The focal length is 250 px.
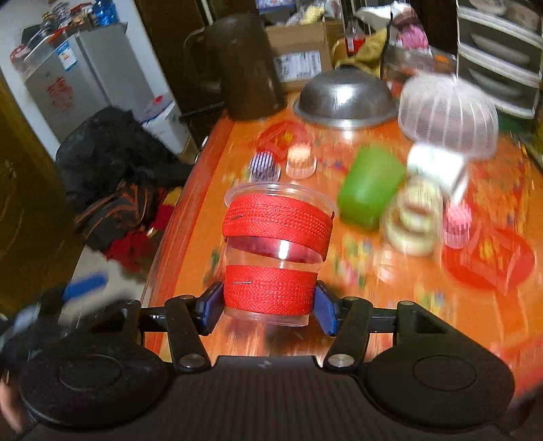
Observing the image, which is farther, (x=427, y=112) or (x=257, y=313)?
(x=427, y=112)

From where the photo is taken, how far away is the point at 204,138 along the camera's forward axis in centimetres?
134.2

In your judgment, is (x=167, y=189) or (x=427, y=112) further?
(x=167, y=189)

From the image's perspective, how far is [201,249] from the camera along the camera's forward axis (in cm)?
34.9

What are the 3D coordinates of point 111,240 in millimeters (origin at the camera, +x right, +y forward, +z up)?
(-661, 914, -57)

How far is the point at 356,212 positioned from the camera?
28.0 centimetres

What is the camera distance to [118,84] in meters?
1.13

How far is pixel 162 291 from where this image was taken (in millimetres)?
318

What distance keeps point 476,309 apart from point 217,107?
131.7cm

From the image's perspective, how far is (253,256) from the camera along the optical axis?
122 mm

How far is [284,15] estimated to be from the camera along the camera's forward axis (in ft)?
2.49

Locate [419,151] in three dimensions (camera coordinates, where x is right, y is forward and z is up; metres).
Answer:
(0.209, 0.295, 0.104)

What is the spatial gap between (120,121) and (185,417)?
46.61 inches

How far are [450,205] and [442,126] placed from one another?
17.3cm

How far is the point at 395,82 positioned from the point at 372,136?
332 millimetres

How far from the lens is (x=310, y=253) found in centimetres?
12.6

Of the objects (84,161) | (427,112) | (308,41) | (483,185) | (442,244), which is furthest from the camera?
(84,161)
